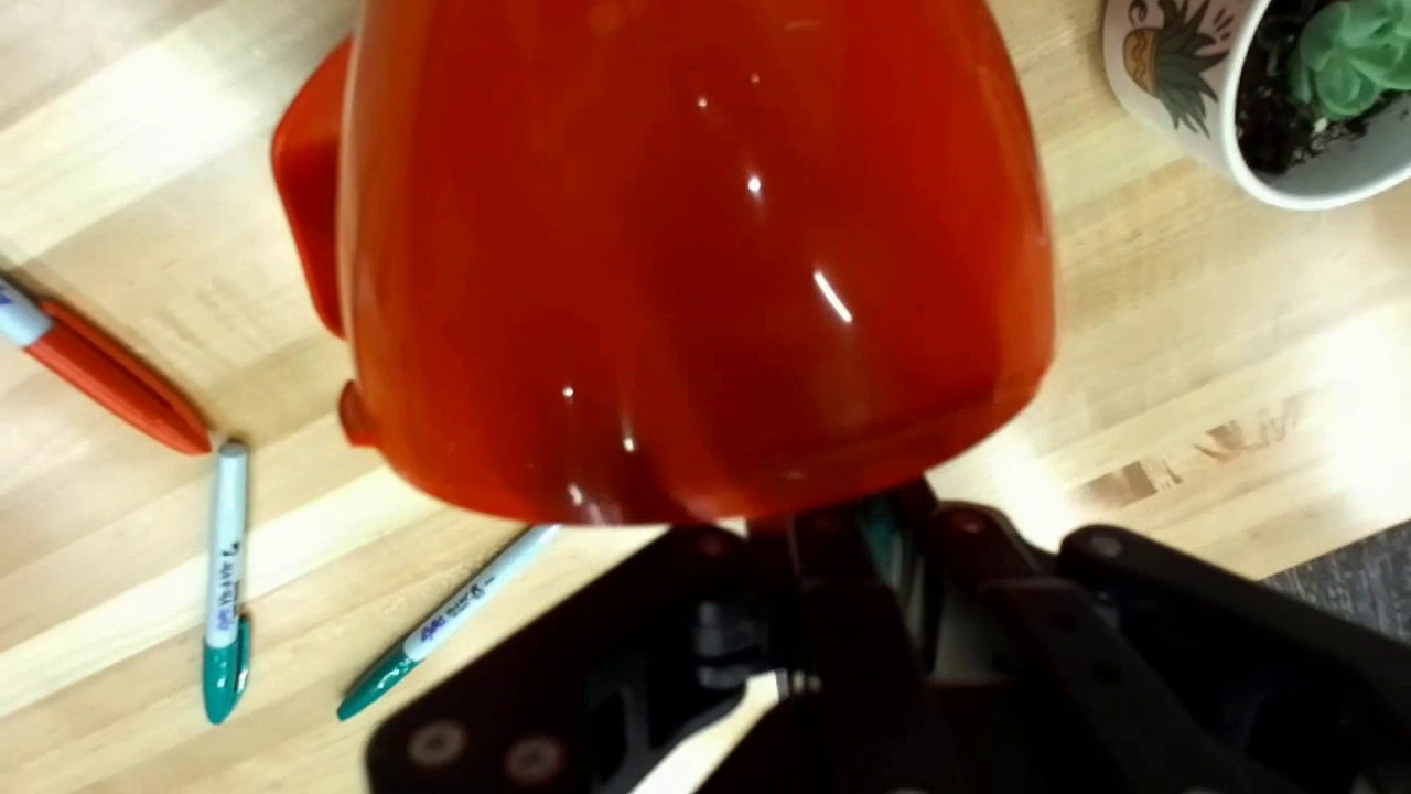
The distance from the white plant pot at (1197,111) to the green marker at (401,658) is 31.7 centimetres.
